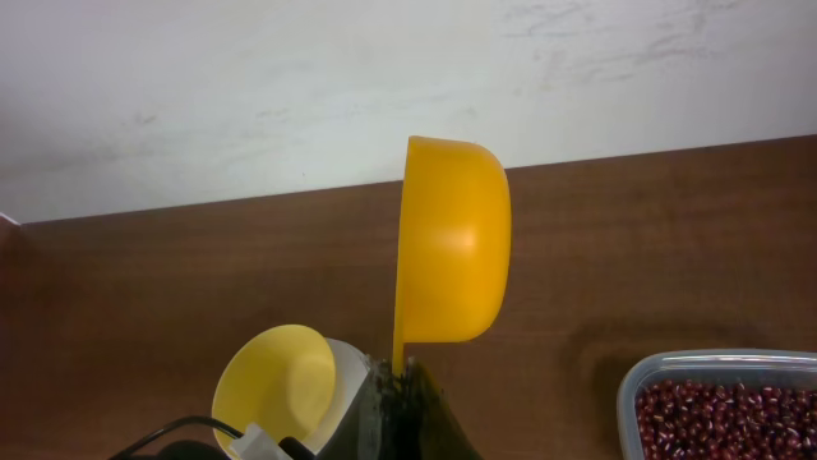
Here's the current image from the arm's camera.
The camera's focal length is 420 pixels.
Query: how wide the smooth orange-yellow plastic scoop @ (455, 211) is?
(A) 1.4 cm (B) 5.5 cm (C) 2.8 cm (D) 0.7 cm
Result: C
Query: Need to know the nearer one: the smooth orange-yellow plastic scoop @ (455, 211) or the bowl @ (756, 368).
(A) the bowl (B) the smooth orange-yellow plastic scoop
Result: B
